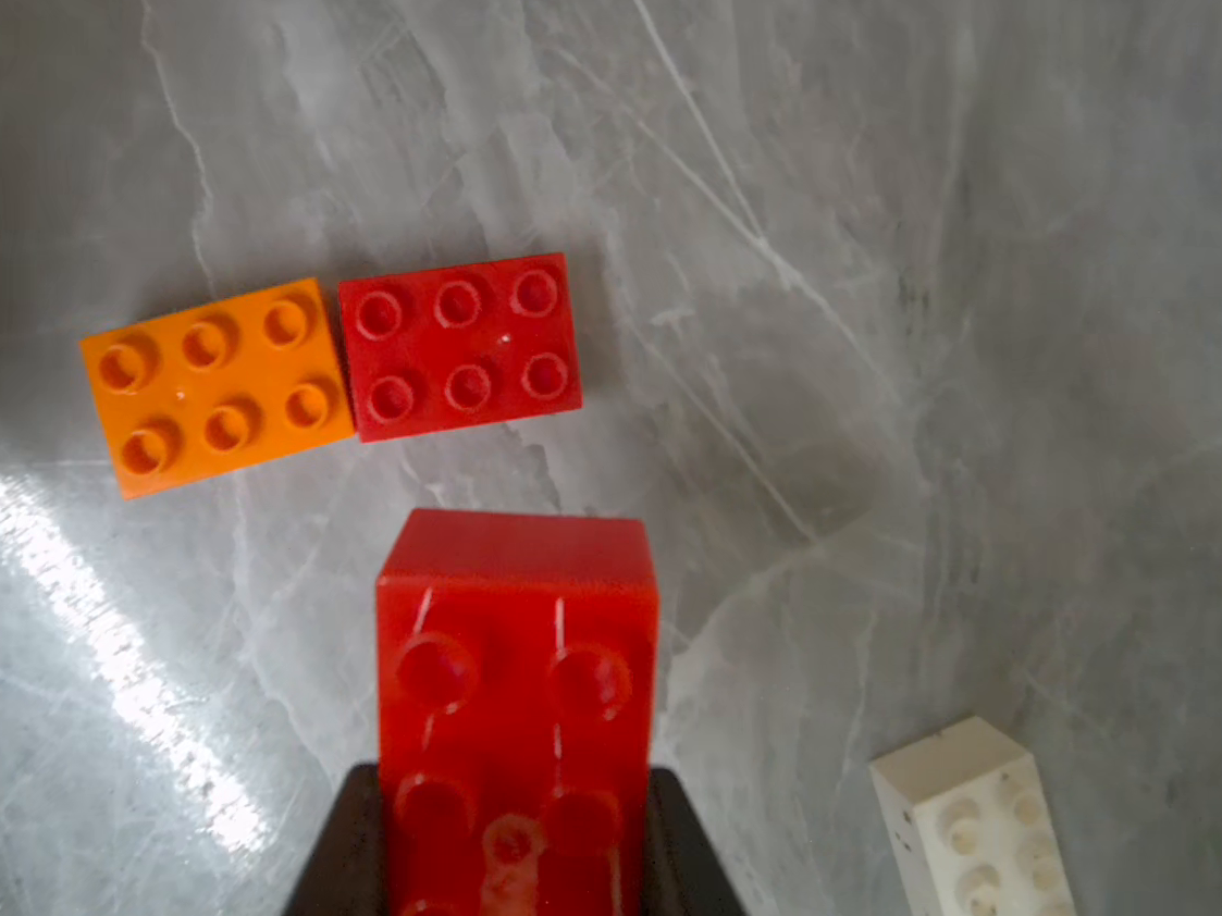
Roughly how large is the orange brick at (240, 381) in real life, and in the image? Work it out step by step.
Physical span ≈ 4.8 cm
Edge pixels: (101, 420), (338, 355)
Span in the image = sqrt((338 - 101)^2 + (420 - 355)^2) = 246 px
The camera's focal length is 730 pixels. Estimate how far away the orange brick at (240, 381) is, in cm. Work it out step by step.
Distance from the camera = focal length * physical span / span in the image = 730 * 4.8 / 246 = 14.2 cm
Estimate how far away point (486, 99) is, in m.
0.172
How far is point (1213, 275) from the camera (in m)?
0.195
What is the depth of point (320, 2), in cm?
16.7
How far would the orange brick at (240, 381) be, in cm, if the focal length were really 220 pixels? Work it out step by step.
Distance from the camera = focal length * physical span / span in the image = 220 * 4.8 / 246 = 4.3 cm
